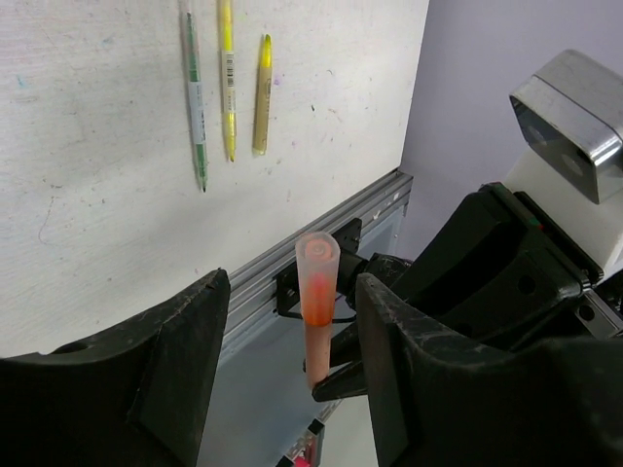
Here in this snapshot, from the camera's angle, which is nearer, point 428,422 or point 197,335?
point 428,422

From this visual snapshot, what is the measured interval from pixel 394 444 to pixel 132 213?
0.875ft

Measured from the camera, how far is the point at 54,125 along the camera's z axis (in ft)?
0.75

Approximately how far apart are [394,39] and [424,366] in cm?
54.3

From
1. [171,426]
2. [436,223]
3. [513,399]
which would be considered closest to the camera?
[513,399]

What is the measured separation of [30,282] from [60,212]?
2.01 inches

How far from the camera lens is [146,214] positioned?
0.997 ft

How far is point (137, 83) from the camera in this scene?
0.849 ft

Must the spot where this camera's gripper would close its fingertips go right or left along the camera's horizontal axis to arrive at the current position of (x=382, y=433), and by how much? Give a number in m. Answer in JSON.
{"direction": "right", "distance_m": 0.025}

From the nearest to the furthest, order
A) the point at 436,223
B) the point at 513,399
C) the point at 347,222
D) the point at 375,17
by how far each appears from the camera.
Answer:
the point at 513,399
the point at 375,17
the point at 347,222
the point at 436,223

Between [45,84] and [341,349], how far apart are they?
222mm

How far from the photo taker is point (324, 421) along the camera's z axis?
3.021 feet

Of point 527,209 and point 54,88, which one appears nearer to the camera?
point 527,209

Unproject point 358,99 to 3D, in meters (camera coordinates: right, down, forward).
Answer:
(0.071, -0.179, 0.496)

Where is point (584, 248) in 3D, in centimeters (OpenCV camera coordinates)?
(11.3, 0.5, 15.2)

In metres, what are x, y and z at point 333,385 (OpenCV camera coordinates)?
(0.014, 0.071, 0.182)

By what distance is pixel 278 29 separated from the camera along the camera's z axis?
0.34m

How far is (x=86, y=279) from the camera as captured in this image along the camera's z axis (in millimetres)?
282

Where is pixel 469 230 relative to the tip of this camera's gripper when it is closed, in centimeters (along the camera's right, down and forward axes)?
(7.8, -2.0, 1.7)

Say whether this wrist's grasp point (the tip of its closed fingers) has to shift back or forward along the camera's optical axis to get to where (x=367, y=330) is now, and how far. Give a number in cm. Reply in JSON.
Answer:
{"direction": "back", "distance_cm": 2.8}

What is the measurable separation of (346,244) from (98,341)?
541mm

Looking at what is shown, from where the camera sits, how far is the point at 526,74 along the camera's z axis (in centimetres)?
55.9

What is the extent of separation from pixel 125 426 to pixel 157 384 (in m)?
0.01

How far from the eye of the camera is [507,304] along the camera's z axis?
5.89 inches

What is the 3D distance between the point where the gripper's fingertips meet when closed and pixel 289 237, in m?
0.34

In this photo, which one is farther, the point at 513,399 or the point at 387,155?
the point at 387,155

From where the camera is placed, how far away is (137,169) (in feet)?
0.93
